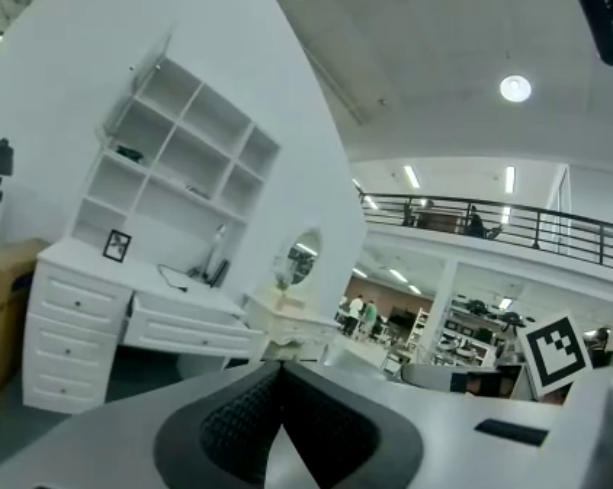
From where this photo was taken, how far away is pixel column 432, row 321?
About 3.4 m.

If I'm looking through this camera, how far away is the desk at column 83, row 312?
About 0.6 m.

What distance separates pixel column 282, row 224 from the camera?
About 1.9 m.

For this image, determine the depth of pixel column 215, row 306.
About 1.0 m.

Give an estimate of the distance between the desk at column 83, row 312 and pixel column 282, row 224.
About 1.6 m.

How far away from the viewer does pixel column 298, row 290 sit?
About 2.2 m.

